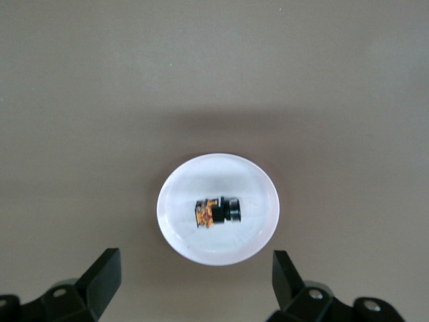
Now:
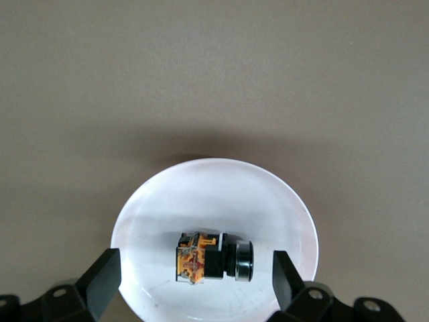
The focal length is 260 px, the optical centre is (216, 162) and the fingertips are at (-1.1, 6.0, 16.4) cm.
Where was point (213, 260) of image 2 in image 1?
[217, 213]
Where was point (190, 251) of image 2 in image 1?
[202, 209]
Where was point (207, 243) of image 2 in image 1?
[212, 204]
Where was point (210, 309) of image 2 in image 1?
[221, 244]
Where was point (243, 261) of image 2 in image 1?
[234, 211]
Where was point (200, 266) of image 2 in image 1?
[210, 217]
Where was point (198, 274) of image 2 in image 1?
[209, 222]
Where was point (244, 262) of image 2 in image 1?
[234, 211]
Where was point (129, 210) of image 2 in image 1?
[164, 192]
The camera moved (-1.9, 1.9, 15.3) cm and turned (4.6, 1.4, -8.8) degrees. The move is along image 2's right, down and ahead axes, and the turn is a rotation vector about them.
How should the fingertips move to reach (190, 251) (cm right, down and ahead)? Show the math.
Same point in image 1: (202, 209)
Lens distortion: small
Corrected for the turn = (202, 209) rotated by (-4.6, -1.4, 8.8) degrees = (187, 228)
Disparity in y = 228 - 251 = -23 px
Pixels from centre = 228 - 162 = 66 px
Depth = (focal length · move down - pixels from centre · move ahead) / disparity = (260 · 1.9 - 66 · 15.3) / (-23) = (494 - 1009.8) / (-23) = -515.8 / (-23) = 22.4 cm
Right of the camera = (x - centre x) · depth / focal length = (190 - 216) · 22.4 / 260 = -2.2 cm
Down from the camera = (y - centre y) · depth / focal length = (251 - 162) · 22.4 / 260 = 7.7 cm
Offset = (right, down, depth) - fingertips = (-2.2, 7.7, 22.4) - (-1.1, 6.0, 16.4) = (-1.1, 1.7, 6.0) cm
Between the fingers? no
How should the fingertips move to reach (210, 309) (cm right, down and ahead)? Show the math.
Same point in image 1: (221, 244)
Lens distortion: small
Corrected for the turn = (221, 244) rotated by (-4.6, -1.4, 8.8) degrees = (200, 267)
Disparity in y = 267 - 309 = -42 px
Pixels from centre = 267 - 162 = 105 px
Depth = (focal length · move down - pixels from centre · move ahead) / disparity = (260 · 1.9 - 105 · 15.3) / (-42) = (494 - 1606.5) / (-42) = -1112.5 / (-42) = 26.5 cm
Right of the camera ≈ -0.6 cm
Down from the camera ≈ 15.2 cm
Offset = (right, down, depth) - fingertips = (-0.6, 15.2, 26.5) - (-1.1, 6.0, 16.4) = (0.5, 9.2, 10.1) cm
Between the fingers? no
